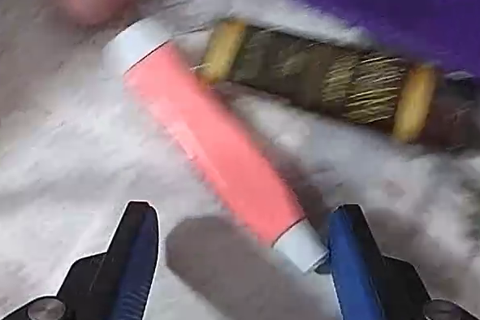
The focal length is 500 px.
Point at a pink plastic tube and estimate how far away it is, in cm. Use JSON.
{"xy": [188, 110], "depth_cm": 13.7}
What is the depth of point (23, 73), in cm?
16.2
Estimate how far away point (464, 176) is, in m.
0.13
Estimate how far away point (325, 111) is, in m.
0.13
